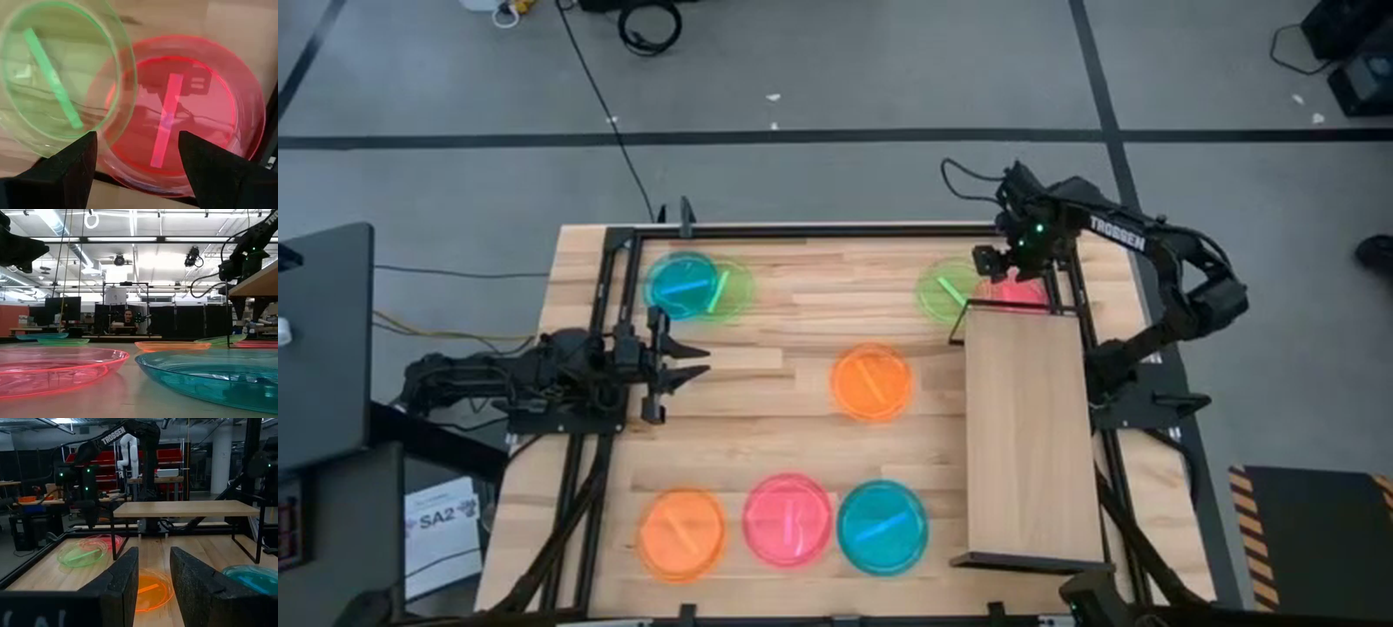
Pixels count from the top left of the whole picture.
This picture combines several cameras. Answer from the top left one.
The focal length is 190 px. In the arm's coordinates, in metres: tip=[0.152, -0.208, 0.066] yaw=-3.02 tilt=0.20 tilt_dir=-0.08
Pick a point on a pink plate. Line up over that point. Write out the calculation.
Pink plate: pixel (182, 110)
Where the gripper would land: (149, 101)
Gap right in the image ≈ 0.030 m
Gap up in the image ≈ -0.008 m
Image right, in the arm's axes = (cos(yaw), sin(yaw)) = (cos(-3.02), sin(-3.02)) = (-0.993, -0.121)
Image up, in the arm's axes = (-sin(yaw), cos(yaw)) = (0.121, -0.993)
Move = gap right · image right + gap up · image up = 0.030 · (-0.993, -0.121) + (-0.008) · (0.121, -0.993) = (-0.031, 0.004) m
Goal = tip + move = (0.152, -0.208) + (-0.031, 0.004) = (0.121, -0.204) m
Length of the move = √((-0.031)² + 0.004²) = 0.031 m
Already lined up (within 0.02 m)? 0.031 ≥ 0.02, so no
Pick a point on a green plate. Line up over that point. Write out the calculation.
Green plate: pixel (54, 75)
Where the gripper would land: (149, 101)
Gap right in the image ≈ -0.094 m
Gap up in the image ≈ 0.022 m
Image right, in the arm's axes = (cos(yaw), sin(yaw)) = (cos(-3.02), sin(-3.02)) = (-0.993, -0.121)
Image up, in the arm's axes = (-sin(yaw), cos(yaw)) = (0.121, -0.993)
Move = gap right · image right + gap up · image up = -0.094 · (-0.993, -0.121) + 0.022 · (0.121, -0.993) = (0.096, -0.010) m
Goal = tip + move = (0.152, -0.208) + (0.096, -0.010) = (0.248, -0.218) m
Length of the move = √(0.096² + (-0.010)²) = 0.097 m
Already lined up (within 0.02 m)? 0.097 ≥ 0.02, so no
